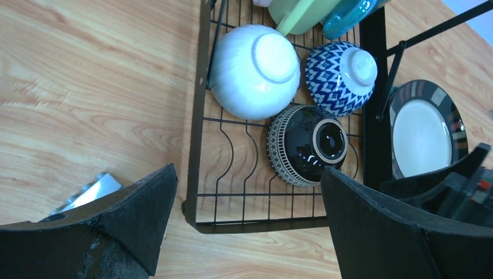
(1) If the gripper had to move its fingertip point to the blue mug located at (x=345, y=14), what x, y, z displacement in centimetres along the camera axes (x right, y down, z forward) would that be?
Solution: (13.2, -19.5, 19.8)
